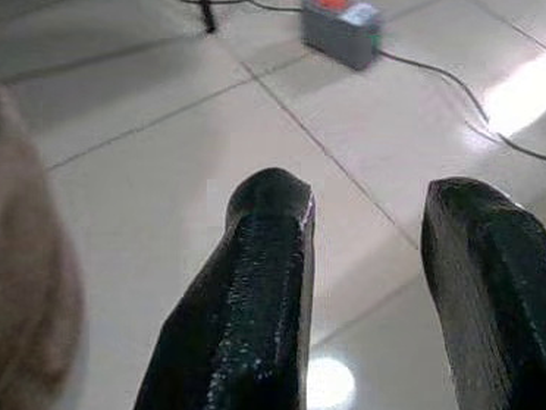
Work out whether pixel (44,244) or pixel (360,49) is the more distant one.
pixel (360,49)
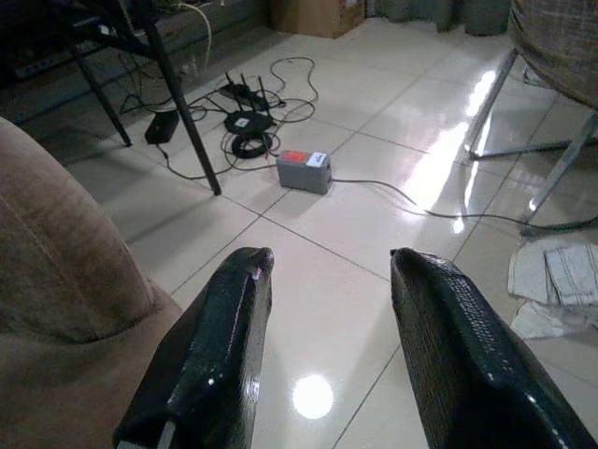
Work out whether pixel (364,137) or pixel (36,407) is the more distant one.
pixel (364,137)
